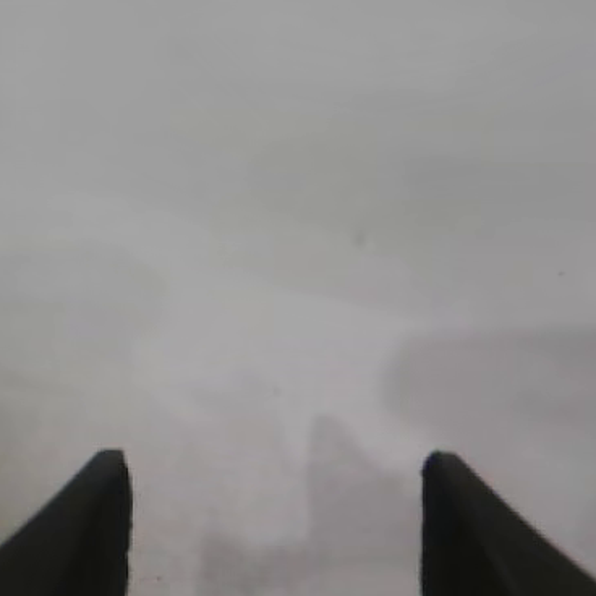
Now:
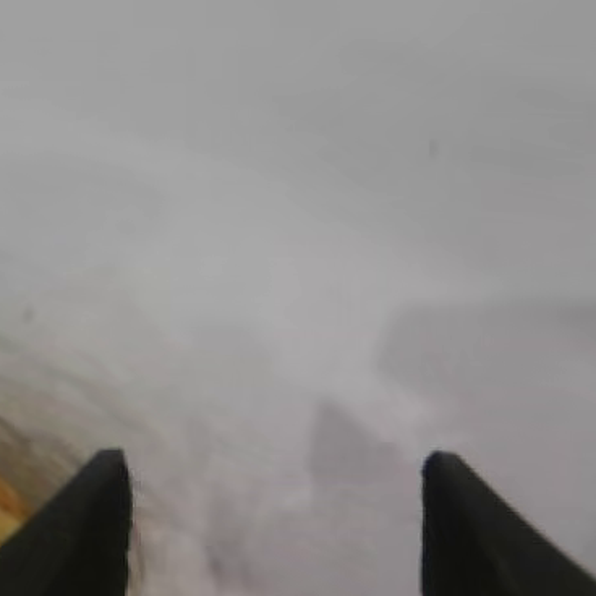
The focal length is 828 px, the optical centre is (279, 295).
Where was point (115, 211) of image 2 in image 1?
[56, 330]
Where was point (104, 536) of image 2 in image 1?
on the gripper
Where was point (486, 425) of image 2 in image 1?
hidden
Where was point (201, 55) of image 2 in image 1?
[128, 167]
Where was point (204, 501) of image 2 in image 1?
out of view
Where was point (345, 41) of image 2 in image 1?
[267, 140]
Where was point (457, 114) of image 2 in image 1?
[382, 201]
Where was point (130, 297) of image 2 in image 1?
[76, 417]
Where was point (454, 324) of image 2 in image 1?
[403, 413]
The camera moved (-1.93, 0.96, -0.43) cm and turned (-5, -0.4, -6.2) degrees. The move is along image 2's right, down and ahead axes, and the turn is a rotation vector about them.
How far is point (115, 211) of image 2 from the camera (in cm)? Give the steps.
Match in image 1: (56, 330)
Lens distortion: small
Corrected for the turn = (56, 330) rotated by (5, 0.4, 6.2) degrees = (63, 234)
Shift in x = 63 − 115 = -52 px
Pixels from centre = 63 − 279 = -216 px
Depth = (focal length × move right − pixels from centre × move ahead) / shift = (828 × (-1.93) − (-216) × (-0.43)) / (-52) = (-1598.04 − 92.88) / (-52) = -1690.92 / (-52) = 32.5 cm
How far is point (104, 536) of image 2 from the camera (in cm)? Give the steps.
Match in image 1: it moves with the camera, so can't triangulate
Estimated depth ≈ 10.3 cm
